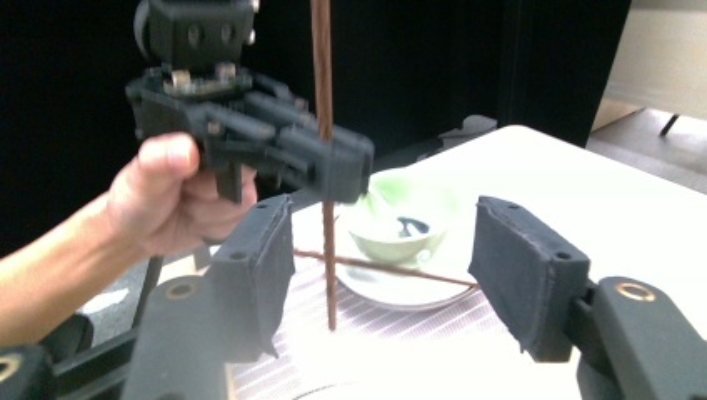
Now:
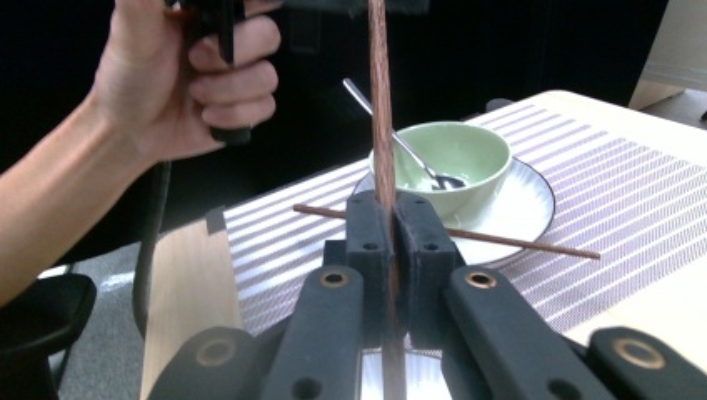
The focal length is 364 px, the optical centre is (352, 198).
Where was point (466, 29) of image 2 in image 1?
[441, 52]
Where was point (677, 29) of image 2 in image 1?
[633, 53]
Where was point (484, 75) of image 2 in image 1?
[460, 94]
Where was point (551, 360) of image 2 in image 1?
on the gripper
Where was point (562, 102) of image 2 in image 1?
[519, 139]
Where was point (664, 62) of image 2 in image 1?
[624, 83]
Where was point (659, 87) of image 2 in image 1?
[622, 105]
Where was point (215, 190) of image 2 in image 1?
hidden
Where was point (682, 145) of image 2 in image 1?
[614, 184]
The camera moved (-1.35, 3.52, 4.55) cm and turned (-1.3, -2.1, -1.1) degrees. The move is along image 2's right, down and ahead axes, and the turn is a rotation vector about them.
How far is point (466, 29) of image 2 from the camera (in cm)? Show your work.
In image 1: (441, 52)
Lens distortion: small
Without the rotation = (441, 52) rotated by (1.3, 2.1, 1.1) degrees = (459, 43)
Shift in y = 43 - 29 = 14 px
Pixels from centre = 43 - 198 = -155 px
Depth = (focal length × move down - pixels from centre × move ahead) / shift = (364 × 3.52 - (-155) × 4.55) / 14 = (1281.28 - (-705.25)) / 14 = 1986.53 / 14 = 141.9 cm
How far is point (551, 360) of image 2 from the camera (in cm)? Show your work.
In image 1: it moves with the camera, so can't triangulate
Estimated depth ≈ 5.1 cm
